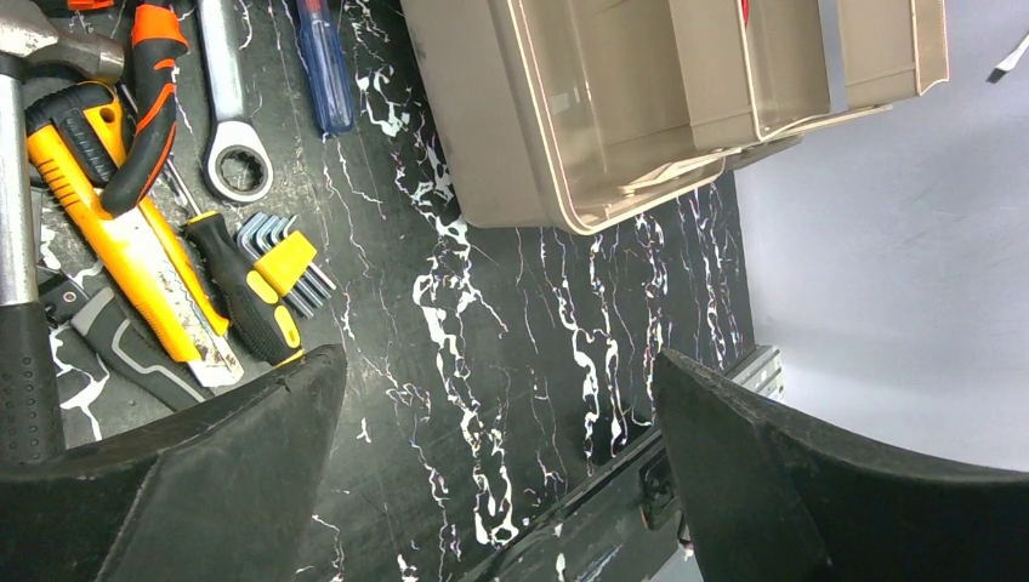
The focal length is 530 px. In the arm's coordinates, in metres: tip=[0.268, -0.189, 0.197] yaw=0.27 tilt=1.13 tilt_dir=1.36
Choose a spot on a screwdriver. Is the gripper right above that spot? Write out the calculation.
Screwdriver: pixel (259, 314)
Going straight down, the gripper lands at: (277, 343)
Gap right in the image ≈ -0.009 m
Gap up in the image ≈ 0.015 m
Image right, in the arm's axes = (cos(yaw), sin(yaw)) = (cos(0.27), sin(0.27)) = (0.964, 0.267)
Image up, in the arm's axes = (-sin(yaw), cos(yaw)) = (-0.267, 0.964)
Move = gap right · image right + gap up · image up = -0.009 · (0.964, 0.267) + 0.015 · (-0.267, 0.964) = (-0.013, 0.012) m
New position = tip + move = (0.268, -0.189) + (-0.013, 0.012) = (0.255, -0.177) m
Length of the move = √((-0.013)² + 0.012²) = 0.018 m
Lined up (within 0.02 m)? 0.018 < 0.02, so yes
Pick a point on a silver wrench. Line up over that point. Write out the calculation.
Silver wrench: pixel (233, 144)
Going straight down, the gripper lands at: (277, 343)
Gap right in the image ≈ -0.020 m
Gap up in the image ≈ 0.100 m
Image right, in the arm's axes = (cos(yaw), sin(yaw)) = (cos(0.27), sin(0.27)) = (0.964, 0.267)
Image up, in the arm's axes = (-sin(yaw), cos(yaw)) = (-0.267, 0.964)
Move = gap right · image right + gap up · image up = -0.020 · (0.964, 0.267) + 0.100 · (-0.267, 0.964) = (-0.046, 0.091) m
New position = tip + move = (0.268, -0.189) + (-0.046, 0.091) = (0.222, -0.098) m
Length of the move = √((-0.046)² + 0.091²) = 0.102 m
Lined up already (within 0.02 m)? 0.102 ≥ 0.02, so no
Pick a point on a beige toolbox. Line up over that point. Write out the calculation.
Beige toolbox: pixel (602, 97)
Going straight down, the gripper lands at: (277, 343)
Gap right in the image ≈ 0.277 m
Gap up in the image ≈ 0.213 m
Image right, in the arm's axes = (cos(yaw), sin(yaw)) = (cos(0.27), sin(0.27)) = (0.964, 0.267)
Image up, in the arm's axes = (-sin(yaw), cos(yaw)) = (-0.267, 0.964)
Move = gap right · image right + gap up · image up = 0.277 · (0.964, 0.267) + 0.213 · (-0.267, 0.964) = (0.210, 0.279) m
New position = tip + move = (0.268, -0.189) + (0.210, 0.279) = (0.478, 0.090) m
Length of the move = √(0.210² + 0.279²) = 0.349 m
Lined up already (within 0.02 m)? 0.349 ≥ 0.02, so no
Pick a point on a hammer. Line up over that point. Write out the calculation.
Hammer: pixel (37, 43)
Going straight down, the gripper lands at: (277, 343)
Gap right in the image ≈ -0.096 m
Gap up in the image ≈ 0.118 m
Image right, in the arm's axes = (cos(yaw), sin(yaw)) = (cos(0.27), sin(0.27)) = (0.964, 0.267)
Image up, in the arm's axes = (-sin(yaw), cos(yaw)) = (-0.267, 0.964)
Move = gap right · image right + gap up · image up = -0.096 · (0.964, 0.267) + 0.118 · (-0.267, 0.964) = (-0.124, 0.088) m
New position = tip + move = (0.268, -0.189) + (-0.124, 0.088) = (0.144, -0.101) m
Length of the move = √((-0.124)² + 0.088²) = 0.152 m
Lined up already (within 0.02 m)? 0.152 ≥ 0.02, so no
